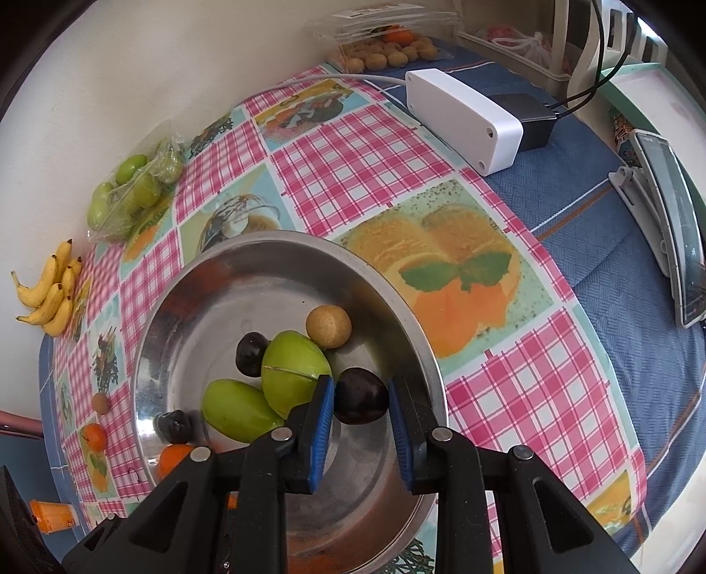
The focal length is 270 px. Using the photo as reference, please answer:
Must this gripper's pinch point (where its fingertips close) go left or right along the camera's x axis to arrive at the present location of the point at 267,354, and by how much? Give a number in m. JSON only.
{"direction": "left", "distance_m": 0.051}

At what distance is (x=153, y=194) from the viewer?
254 millimetres

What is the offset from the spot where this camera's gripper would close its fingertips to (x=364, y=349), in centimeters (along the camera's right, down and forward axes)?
(0.3, -1.4, 2.9)

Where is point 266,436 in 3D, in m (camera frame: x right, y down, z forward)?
(-0.029, 0.039, 0.075)

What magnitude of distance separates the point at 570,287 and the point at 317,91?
0.34 metres

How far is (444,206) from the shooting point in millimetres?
174

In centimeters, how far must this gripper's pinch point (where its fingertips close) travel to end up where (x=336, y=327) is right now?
3.5

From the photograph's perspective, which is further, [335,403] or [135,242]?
[135,242]

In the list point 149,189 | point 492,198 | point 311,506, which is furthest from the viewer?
point 149,189

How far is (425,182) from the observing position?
0.599 feet

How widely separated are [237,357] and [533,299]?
0.19 metres

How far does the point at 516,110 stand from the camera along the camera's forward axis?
14.2 centimetres

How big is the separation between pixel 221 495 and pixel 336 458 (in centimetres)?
9.6

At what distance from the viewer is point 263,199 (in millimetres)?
213

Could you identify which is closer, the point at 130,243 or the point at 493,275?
the point at 493,275

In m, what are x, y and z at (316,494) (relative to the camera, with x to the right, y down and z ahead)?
(-0.026, 0.117, 0.144)

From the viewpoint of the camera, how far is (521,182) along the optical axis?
0.17 meters

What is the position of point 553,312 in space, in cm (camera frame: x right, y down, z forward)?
(12.2, 0.1, 13.7)

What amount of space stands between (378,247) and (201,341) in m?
0.15

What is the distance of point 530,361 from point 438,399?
69 millimetres

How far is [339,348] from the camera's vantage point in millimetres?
162

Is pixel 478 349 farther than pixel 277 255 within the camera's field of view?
No

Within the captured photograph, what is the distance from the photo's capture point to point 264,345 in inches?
6.13

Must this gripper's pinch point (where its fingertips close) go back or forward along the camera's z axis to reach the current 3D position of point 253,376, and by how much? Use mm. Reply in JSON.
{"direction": "forward", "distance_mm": 30}

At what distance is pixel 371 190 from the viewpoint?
0.626 ft

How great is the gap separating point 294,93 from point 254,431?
38.1 cm

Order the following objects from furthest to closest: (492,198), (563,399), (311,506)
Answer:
1. (492,198)
2. (311,506)
3. (563,399)
